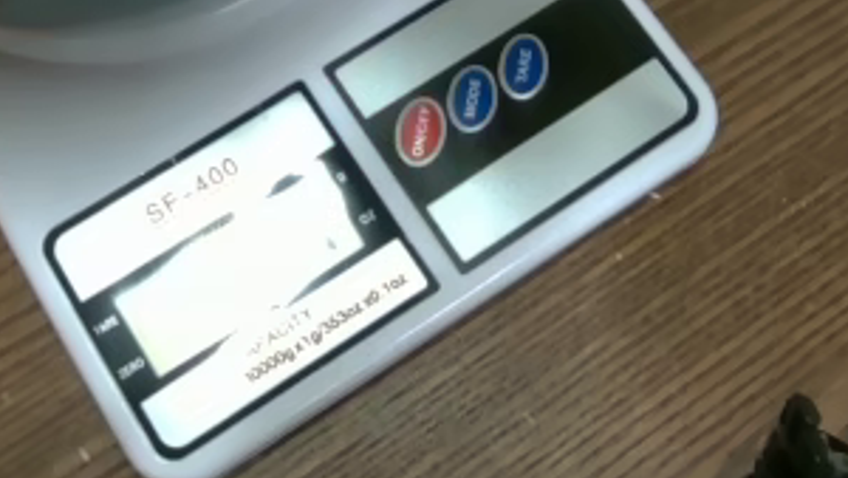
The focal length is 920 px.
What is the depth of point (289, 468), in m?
0.199
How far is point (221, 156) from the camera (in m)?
0.205
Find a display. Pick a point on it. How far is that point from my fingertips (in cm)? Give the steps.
Where the fingertips would meet: at (319, 469), depth ≈ 9.5 cm
Display: at (233, 267), depth ≈ 19.8 cm
Forward = object depth - fingertip depth = 19.8 - 9.5 = 10.3 cm
Right of the fingertips ≈ -2.0 cm
Down from the fingertips ≈ -0.7 cm
Distance = √(forward² + right² + down²) = √(10.3² + (-2.0)² + (-0.7)²) = 10.5 cm
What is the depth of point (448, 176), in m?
0.204
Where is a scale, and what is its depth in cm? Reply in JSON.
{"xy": [284, 165], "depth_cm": 20.4}
